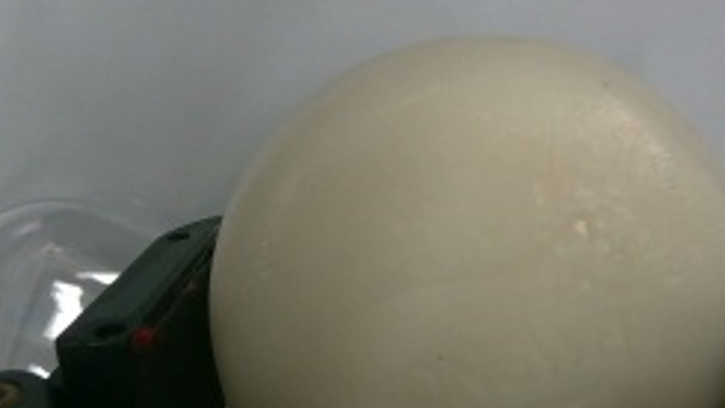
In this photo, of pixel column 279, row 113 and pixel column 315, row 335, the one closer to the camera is pixel column 315, row 335.
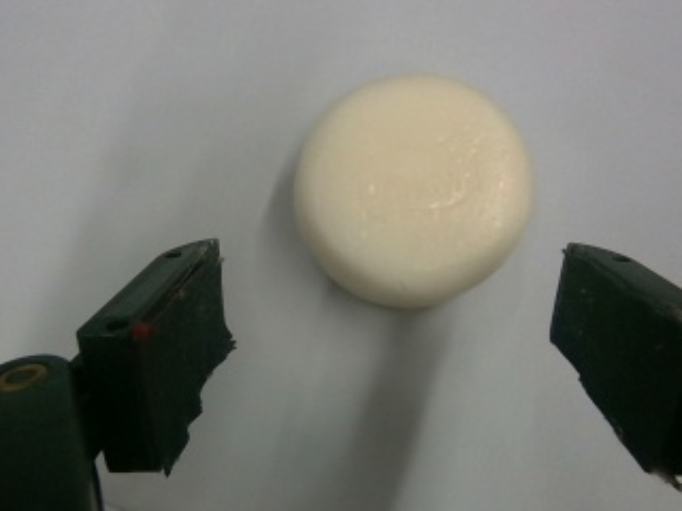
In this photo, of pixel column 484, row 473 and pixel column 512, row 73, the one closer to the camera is pixel column 484, row 473.
